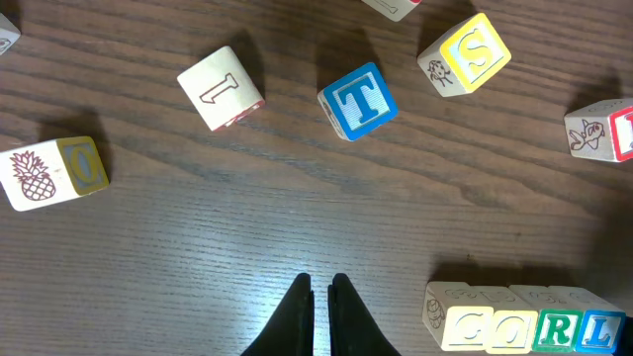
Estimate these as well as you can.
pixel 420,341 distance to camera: 9 in
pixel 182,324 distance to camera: 8 in
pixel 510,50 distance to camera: 8 in
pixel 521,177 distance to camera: 8 in
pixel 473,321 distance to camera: 8 in
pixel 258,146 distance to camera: 8 in
